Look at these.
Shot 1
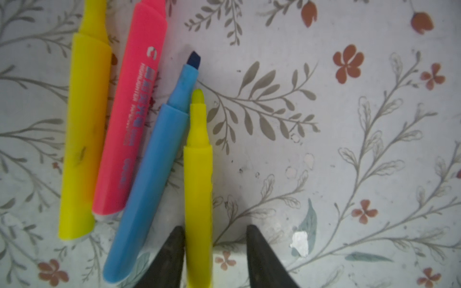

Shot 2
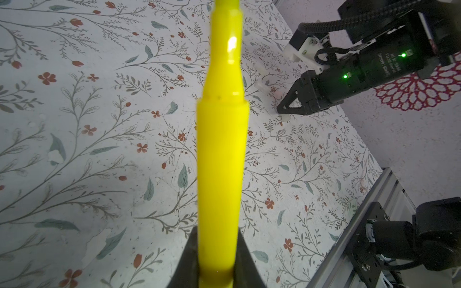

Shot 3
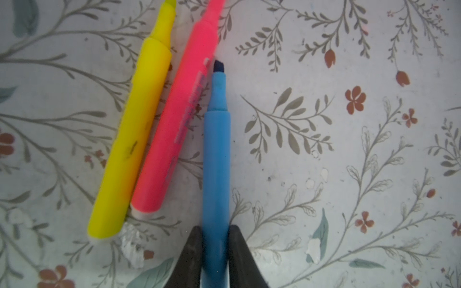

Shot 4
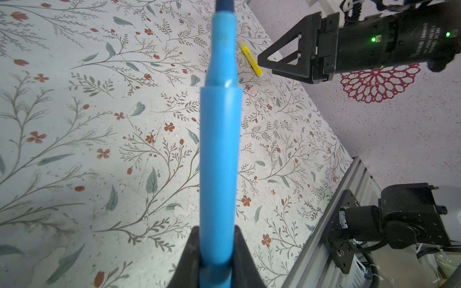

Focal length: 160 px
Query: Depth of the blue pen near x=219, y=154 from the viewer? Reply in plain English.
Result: From the lens, the blue pen near x=219, y=154 is about 0.056m away.
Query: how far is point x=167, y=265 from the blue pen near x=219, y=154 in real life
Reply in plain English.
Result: The blue pen near x=219, y=154 and point x=167, y=265 are 0.188m apart.
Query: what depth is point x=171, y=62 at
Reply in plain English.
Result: Measured from the camera, point x=171, y=62 is 0.316m away.
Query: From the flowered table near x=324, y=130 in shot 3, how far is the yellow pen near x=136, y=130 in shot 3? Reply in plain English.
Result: A string stretched from the flowered table near x=324, y=130 in shot 3 to the yellow pen near x=136, y=130 in shot 3 would measure 0.113m.
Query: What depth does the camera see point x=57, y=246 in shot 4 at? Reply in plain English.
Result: The photo places point x=57, y=246 in shot 4 at a depth of 0.149m.
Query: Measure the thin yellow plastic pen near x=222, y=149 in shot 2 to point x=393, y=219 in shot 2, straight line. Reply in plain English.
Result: The actual distance between the thin yellow plastic pen near x=222, y=149 in shot 2 and point x=393, y=219 in shot 2 is close to 0.599m.
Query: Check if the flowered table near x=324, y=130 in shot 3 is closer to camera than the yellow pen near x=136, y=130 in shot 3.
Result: no
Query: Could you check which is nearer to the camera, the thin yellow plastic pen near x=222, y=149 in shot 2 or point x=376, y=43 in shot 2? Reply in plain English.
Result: Between the thin yellow plastic pen near x=222, y=149 in shot 2 and point x=376, y=43 in shot 2, the lens is nearest to the thin yellow plastic pen near x=222, y=149 in shot 2.
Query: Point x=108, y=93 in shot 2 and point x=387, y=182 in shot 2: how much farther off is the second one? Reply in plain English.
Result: Point x=387, y=182 in shot 2 is farther from the camera than point x=108, y=93 in shot 2 by 0.256m.
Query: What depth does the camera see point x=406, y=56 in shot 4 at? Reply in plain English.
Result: By my estimate, point x=406, y=56 in shot 4 is 0.189m from the camera.
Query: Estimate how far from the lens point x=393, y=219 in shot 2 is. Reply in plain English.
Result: Point x=393, y=219 in shot 2 has a depth from the camera of 0.408m.
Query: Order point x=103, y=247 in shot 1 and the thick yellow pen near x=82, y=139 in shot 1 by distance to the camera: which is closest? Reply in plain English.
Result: Between point x=103, y=247 in shot 1 and the thick yellow pen near x=82, y=139 in shot 1, the one that comes first in depth is the thick yellow pen near x=82, y=139 in shot 1.
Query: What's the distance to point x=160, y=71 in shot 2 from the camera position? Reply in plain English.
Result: Point x=160, y=71 in shot 2 is at a depth of 0.278m.
